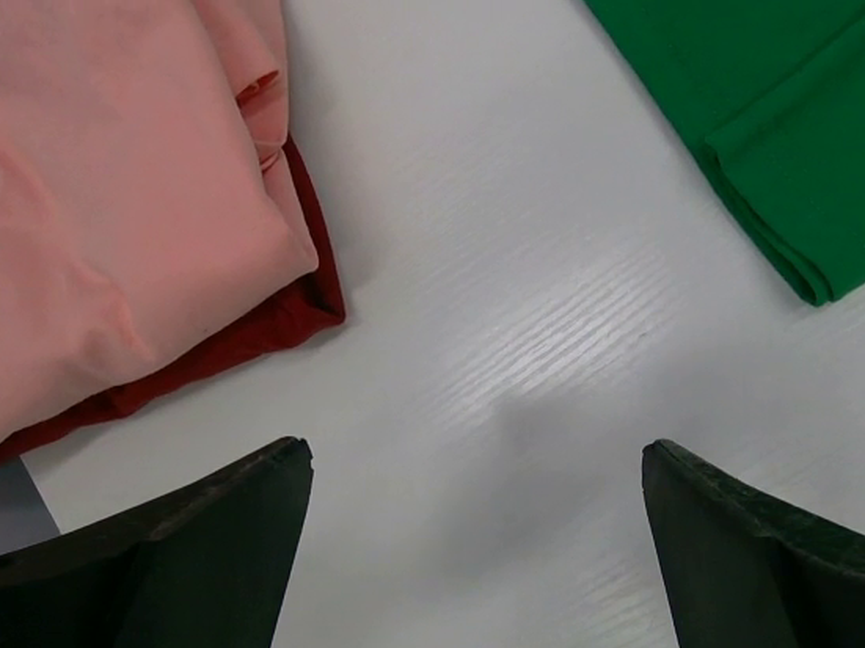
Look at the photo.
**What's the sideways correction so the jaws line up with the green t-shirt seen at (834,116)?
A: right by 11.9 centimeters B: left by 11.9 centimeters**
A

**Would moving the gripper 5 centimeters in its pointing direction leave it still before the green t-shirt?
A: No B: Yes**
B

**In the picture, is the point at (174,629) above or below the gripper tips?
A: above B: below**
B

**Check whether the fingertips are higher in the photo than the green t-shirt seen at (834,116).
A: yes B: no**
B

